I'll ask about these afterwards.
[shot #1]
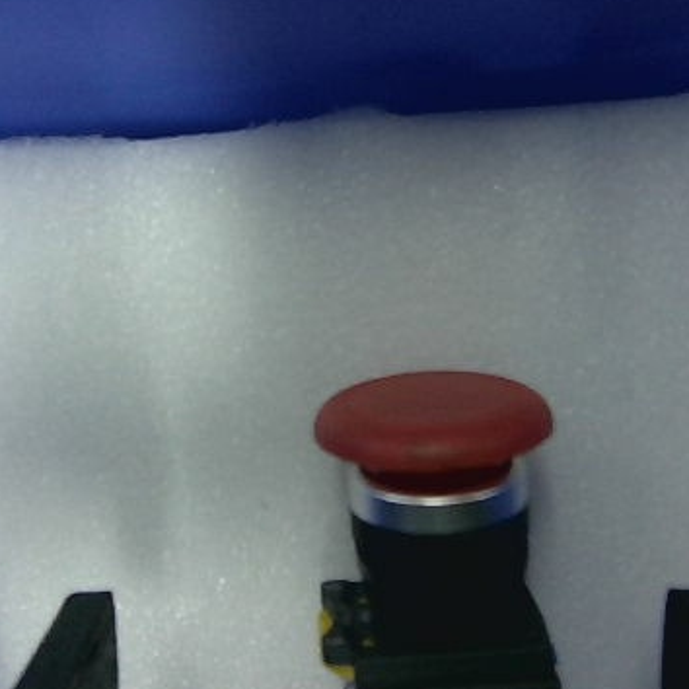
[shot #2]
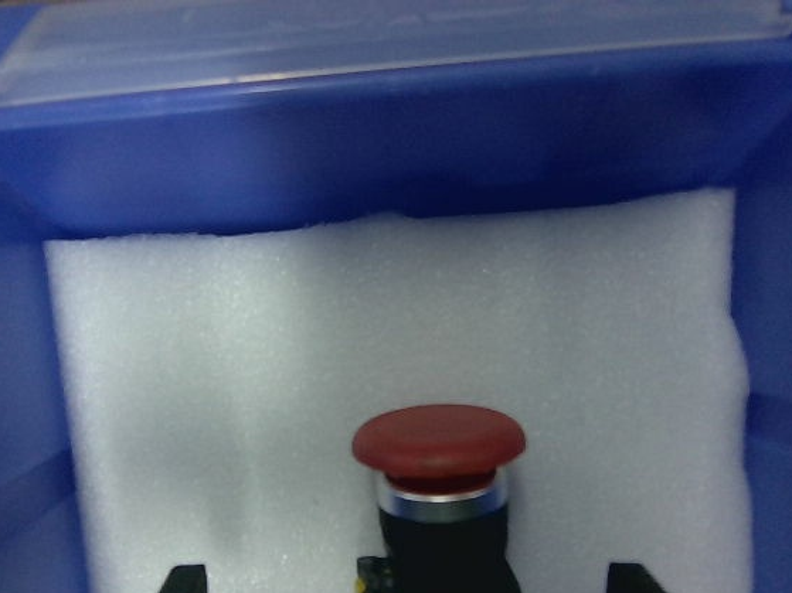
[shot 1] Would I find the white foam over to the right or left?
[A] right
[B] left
[B]
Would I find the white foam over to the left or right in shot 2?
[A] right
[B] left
[B]
